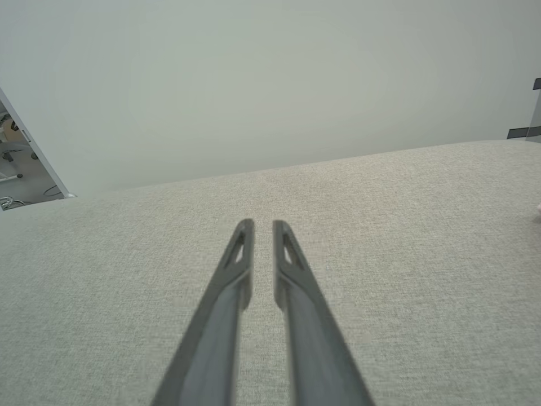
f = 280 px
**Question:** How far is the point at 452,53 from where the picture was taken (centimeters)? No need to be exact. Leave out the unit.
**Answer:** 49

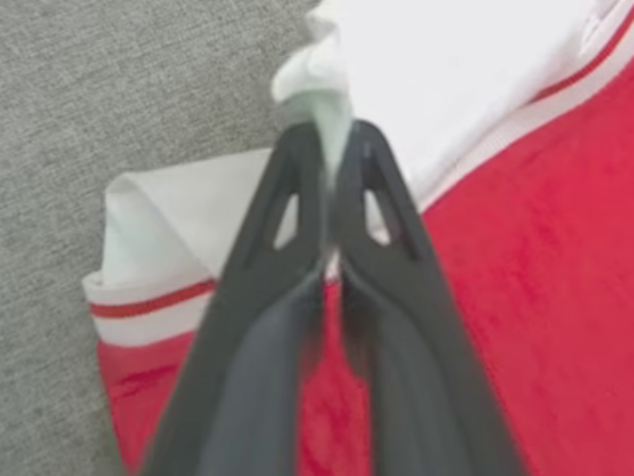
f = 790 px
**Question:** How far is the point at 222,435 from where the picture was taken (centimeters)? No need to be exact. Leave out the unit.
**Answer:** 7

